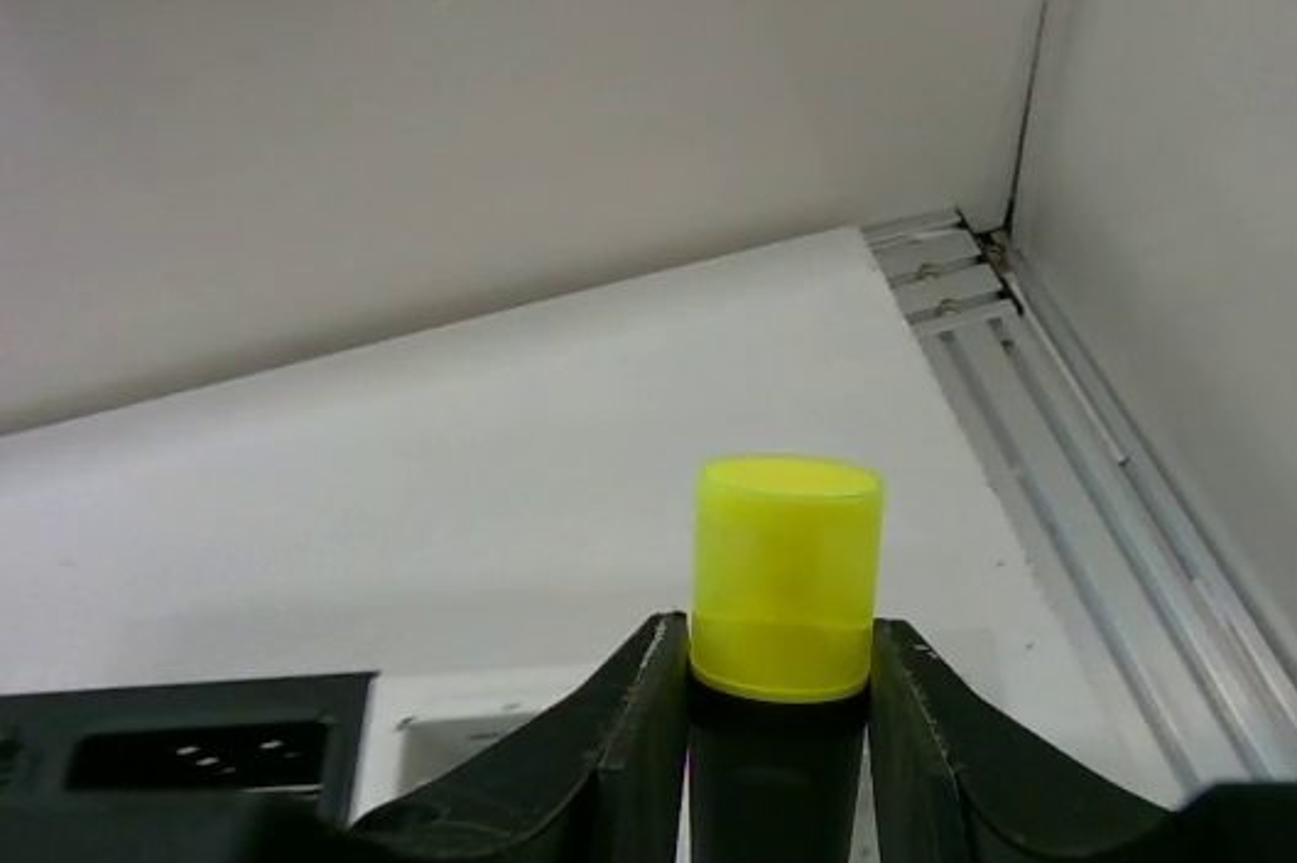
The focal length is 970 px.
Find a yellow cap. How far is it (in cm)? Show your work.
Pixel: (783, 582)
Edges: (781, 702), (792, 457)
Size in the image = sqrt((792 - 781)^2 + (702 - 457)^2) = 245 px
Actual size ≈ 3.4 cm
Depth = focal length * actual size / size in the image = 970 * 3.4 / 245 = 13.5 cm
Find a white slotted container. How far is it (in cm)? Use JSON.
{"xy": [467, 719], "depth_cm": 28.1}
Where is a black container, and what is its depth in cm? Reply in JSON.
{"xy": [185, 763], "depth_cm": 29.6}
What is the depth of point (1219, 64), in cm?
38.6
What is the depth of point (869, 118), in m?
0.51
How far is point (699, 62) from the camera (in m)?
0.45
